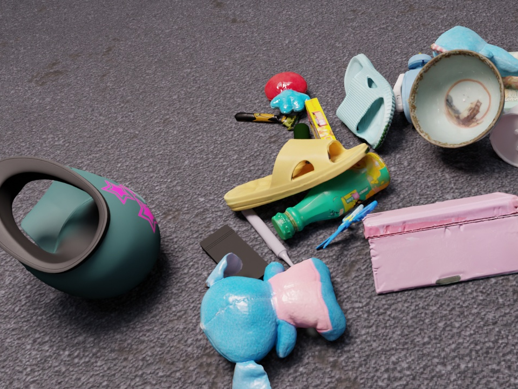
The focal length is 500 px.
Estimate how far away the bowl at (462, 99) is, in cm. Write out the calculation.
Edge pixels: (456, 49), (456, 148)
Physical size ≈ 16.8 cm
Size in pixels = 148 − 49 = 99 px
Distance = focal length × physical size ÷ size in pixels = 500 × 16.8 ÷ 99 = 84.8 cm
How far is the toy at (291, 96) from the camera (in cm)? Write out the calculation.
Edge pixels: (266, 96), (309, 96)
Physical size ≈ 9.2 cm
Size in pixels = 309 − 266 = 43 px
Distance = focal length × physical size ÷ size in pixels = 500 × 9.2 ÷ 43 = 107.0 cm
